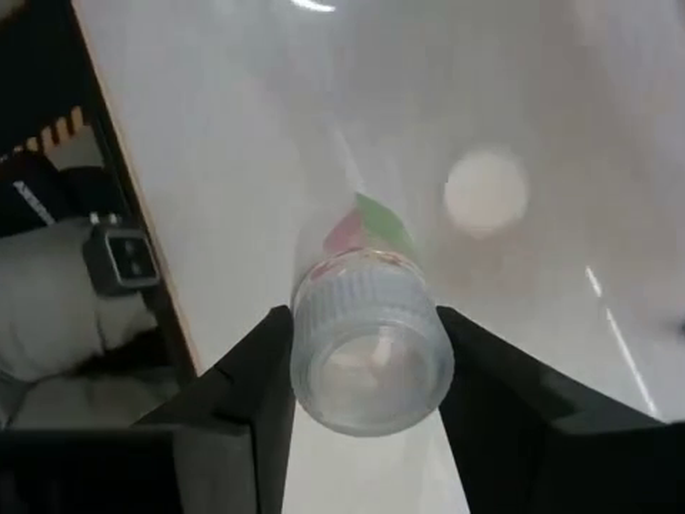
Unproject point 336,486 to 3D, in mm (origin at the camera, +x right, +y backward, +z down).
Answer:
(-5, -343, 170)

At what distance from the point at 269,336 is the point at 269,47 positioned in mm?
331

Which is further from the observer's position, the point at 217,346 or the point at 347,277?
the point at 217,346

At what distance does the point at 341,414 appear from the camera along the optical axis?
8.4cm

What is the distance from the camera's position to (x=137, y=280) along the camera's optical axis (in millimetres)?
350

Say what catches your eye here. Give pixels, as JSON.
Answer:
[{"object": "clear white-capped bottle", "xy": [368, 350]}]

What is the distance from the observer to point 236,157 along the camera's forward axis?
367mm

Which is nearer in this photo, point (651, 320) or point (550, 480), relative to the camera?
point (550, 480)

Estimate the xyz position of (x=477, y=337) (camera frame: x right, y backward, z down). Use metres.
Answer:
(0.026, -0.089, 0.015)

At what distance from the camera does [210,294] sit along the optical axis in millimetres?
371

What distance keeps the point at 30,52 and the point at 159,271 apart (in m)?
1.694

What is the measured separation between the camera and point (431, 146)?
12.92 inches

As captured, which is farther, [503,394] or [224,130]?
[224,130]

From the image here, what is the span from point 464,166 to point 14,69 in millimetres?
1918

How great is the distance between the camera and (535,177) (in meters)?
0.310

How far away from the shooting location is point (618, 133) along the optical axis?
297 millimetres

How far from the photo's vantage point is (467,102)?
0.322m

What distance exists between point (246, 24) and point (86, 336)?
0.473 meters
